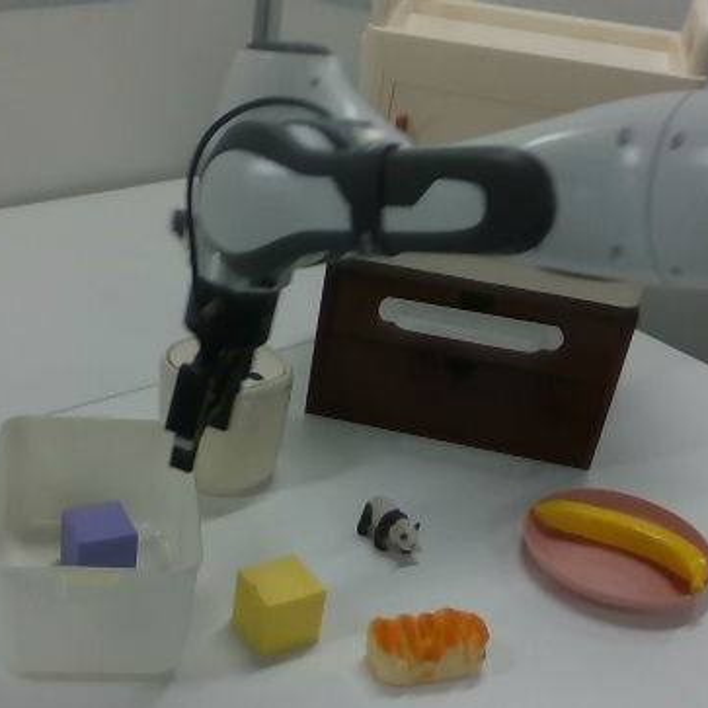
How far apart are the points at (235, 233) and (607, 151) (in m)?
0.242
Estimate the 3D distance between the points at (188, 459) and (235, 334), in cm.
11.5
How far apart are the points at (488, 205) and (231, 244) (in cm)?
18.4
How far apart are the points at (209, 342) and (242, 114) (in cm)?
18.5
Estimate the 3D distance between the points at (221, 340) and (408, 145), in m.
0.217
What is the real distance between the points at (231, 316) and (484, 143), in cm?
30.3
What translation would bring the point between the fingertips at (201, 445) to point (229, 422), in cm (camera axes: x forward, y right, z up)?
3.1, 2.4, 2.2
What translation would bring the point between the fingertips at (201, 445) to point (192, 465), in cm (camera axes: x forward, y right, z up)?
-4.6, -0.7, -1.7
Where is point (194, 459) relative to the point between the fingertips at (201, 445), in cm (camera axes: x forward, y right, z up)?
-4.9, -0.6, -1.2
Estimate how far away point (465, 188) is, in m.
0.692
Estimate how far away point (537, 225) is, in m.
0.681
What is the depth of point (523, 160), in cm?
67.7
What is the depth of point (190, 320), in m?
0.975
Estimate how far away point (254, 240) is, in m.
0.784
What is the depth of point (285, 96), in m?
0.859
